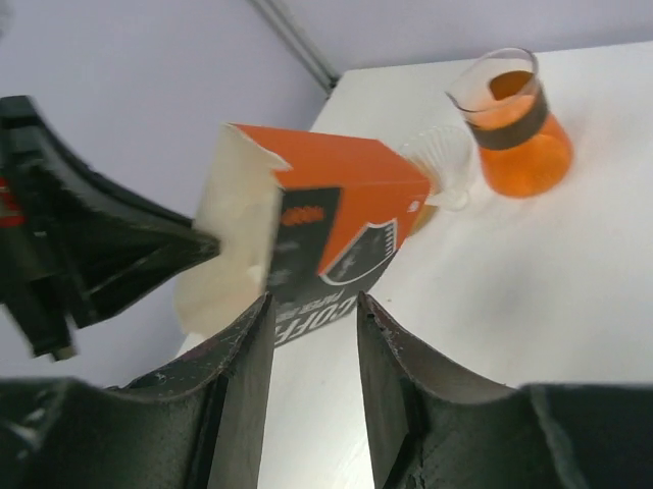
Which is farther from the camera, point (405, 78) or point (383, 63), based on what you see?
point (383, 63)

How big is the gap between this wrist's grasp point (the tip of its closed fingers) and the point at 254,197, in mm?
73

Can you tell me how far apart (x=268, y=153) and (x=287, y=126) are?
619mm

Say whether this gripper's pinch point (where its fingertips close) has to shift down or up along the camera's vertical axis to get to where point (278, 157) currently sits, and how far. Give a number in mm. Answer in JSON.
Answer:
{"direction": "up", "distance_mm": 63}

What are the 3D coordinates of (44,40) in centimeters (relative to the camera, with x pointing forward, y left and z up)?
(50.8, 36.2, 26.7)

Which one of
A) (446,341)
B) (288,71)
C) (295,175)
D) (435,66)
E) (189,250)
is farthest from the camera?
(288,71)

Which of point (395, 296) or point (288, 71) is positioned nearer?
point (395, 296)

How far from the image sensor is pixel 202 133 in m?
0.671

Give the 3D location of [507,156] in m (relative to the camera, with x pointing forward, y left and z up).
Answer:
(0.377, -0.172, 0.087)

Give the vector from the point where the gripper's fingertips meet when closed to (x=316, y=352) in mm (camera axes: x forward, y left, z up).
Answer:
(339, 8, -108)

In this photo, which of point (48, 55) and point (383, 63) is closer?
point (48, 55)

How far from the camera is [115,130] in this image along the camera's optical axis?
58.6cm

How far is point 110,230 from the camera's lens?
181mm

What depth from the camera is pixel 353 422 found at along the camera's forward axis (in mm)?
418

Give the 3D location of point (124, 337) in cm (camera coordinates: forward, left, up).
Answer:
(66.9, 34.0, -15.2)

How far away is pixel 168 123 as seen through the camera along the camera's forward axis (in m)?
0.632

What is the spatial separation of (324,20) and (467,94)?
39.3 centimetres

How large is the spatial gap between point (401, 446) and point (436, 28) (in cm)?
61.8

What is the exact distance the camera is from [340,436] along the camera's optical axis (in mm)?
419

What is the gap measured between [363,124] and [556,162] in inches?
12.60

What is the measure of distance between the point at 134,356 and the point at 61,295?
579 millimetres

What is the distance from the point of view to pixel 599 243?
0.355 metres

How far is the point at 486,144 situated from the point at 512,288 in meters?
0.141

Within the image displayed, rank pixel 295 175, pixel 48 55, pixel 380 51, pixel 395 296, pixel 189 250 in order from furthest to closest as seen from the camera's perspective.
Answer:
pixel 380 51 > pixel 48 55 > pixel 395 296 > pixel 189 250 > pixel 295 175

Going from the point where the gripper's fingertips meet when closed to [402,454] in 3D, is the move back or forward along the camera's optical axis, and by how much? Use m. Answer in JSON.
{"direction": "back", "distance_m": 0.079}

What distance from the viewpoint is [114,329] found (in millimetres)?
656

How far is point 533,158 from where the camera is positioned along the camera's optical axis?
0.377 meters
